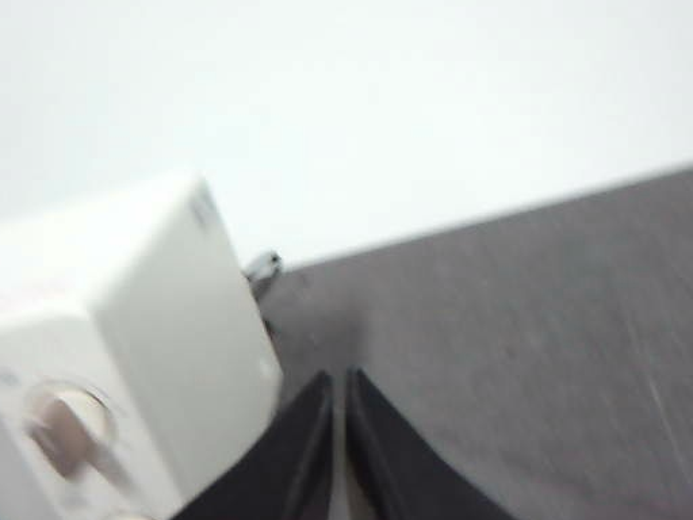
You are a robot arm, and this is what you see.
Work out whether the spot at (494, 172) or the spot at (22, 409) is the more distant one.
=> spot at (494, 172)
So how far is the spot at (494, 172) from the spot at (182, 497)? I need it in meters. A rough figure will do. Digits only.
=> 0.55
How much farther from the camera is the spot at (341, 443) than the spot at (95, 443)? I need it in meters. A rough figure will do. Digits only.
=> 0.16
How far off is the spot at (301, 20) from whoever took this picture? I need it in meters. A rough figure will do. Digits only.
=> 0.66
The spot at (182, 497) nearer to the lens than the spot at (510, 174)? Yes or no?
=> yes
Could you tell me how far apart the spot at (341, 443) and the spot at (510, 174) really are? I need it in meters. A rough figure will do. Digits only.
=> 0.43
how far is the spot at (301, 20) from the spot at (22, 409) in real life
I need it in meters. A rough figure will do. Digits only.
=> 0.52
